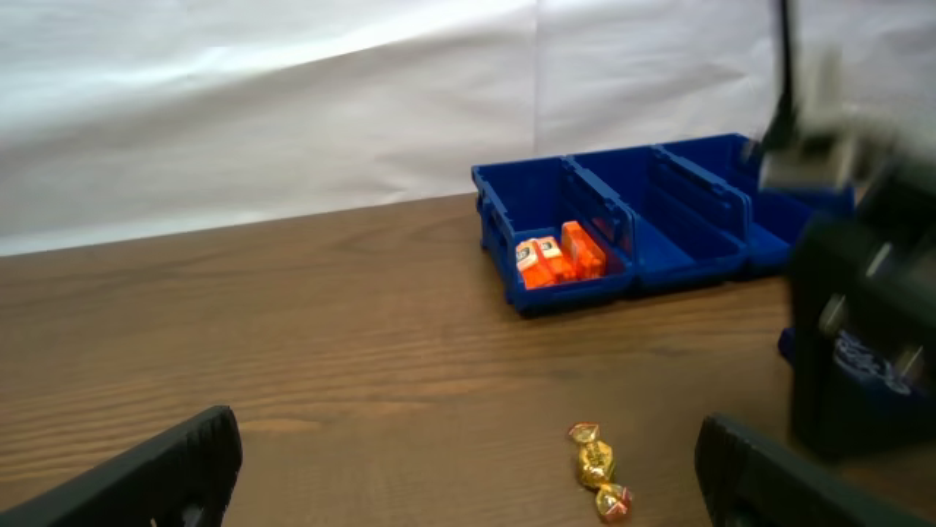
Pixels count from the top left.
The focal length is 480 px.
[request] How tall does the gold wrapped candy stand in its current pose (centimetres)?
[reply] Approx. 1.5 centimeters.
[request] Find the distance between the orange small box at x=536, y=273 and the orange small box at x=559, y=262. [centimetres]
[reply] Approx. 2.4 centimeters.
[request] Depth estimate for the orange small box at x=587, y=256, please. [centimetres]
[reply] Approx. 40.2 centimeters.
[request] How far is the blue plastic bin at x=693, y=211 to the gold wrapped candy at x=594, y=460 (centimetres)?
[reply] Approx. 27.3 centimeters.
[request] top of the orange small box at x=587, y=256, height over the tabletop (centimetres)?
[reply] Approx. 4.1 centimeters.
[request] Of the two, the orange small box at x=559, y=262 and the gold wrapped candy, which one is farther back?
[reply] The orange small box.
